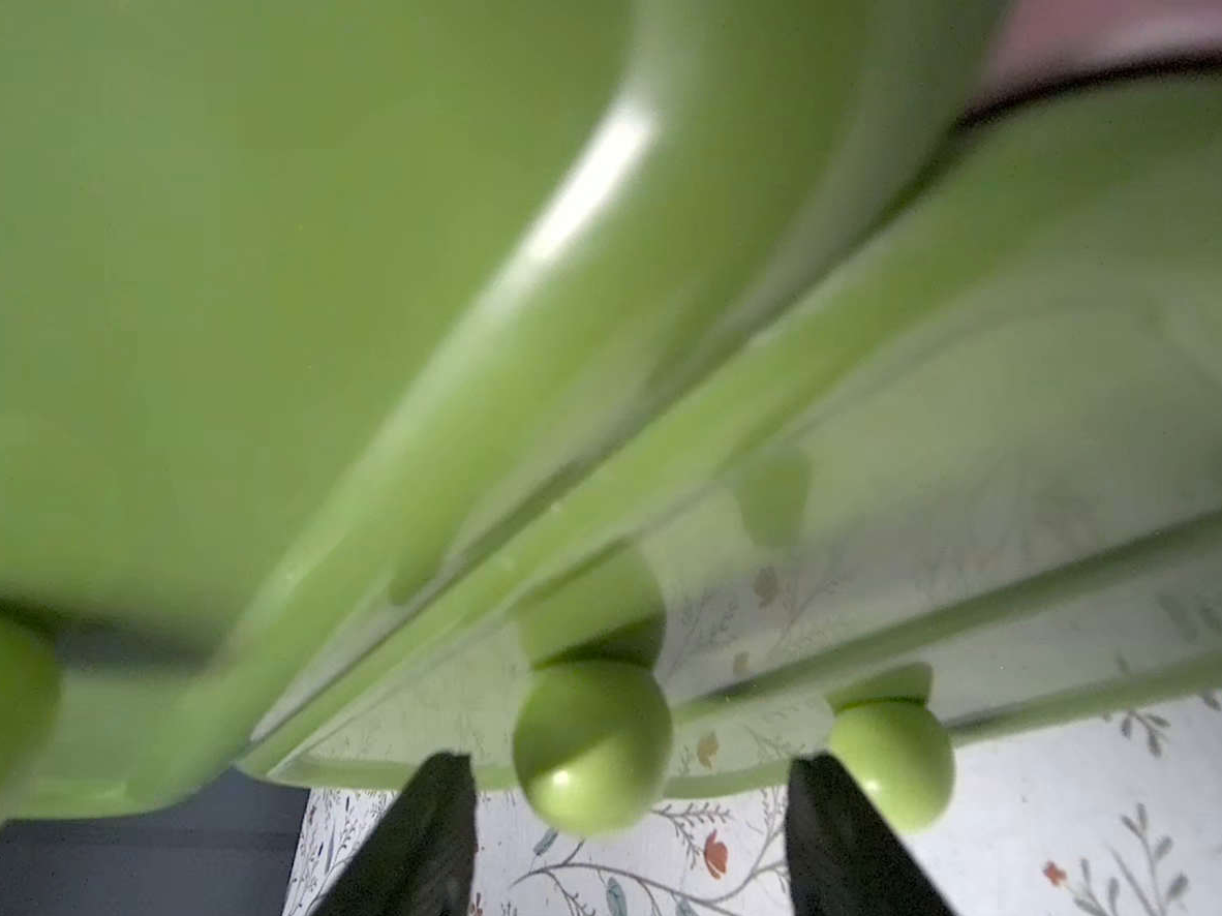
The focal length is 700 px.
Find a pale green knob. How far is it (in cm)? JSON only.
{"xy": [594, 726], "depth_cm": 9.3}
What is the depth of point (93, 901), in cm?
51.5
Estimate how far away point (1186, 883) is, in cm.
13.1
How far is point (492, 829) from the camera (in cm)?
33.5
